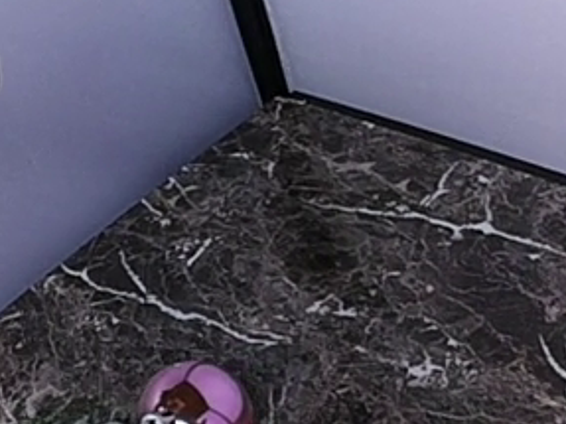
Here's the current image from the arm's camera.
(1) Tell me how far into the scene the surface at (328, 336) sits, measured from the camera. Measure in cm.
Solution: 54.5 centimetres
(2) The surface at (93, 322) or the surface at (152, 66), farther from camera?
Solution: The surface at (152, 66)
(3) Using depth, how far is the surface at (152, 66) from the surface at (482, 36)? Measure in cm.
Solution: 38.0 centimetres
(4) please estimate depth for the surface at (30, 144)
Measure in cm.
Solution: 69.1 centimetres
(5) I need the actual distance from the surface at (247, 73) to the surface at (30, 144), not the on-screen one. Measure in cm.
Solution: 31.5 centimetres
